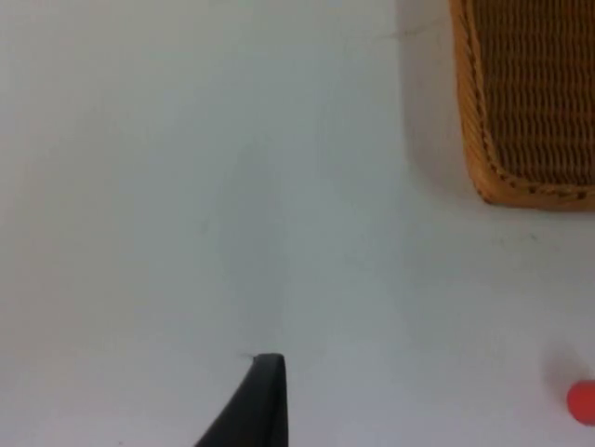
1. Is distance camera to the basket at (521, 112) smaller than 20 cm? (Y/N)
N
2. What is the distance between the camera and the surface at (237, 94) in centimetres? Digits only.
42.0
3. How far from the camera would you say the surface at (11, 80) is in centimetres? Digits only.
40.4
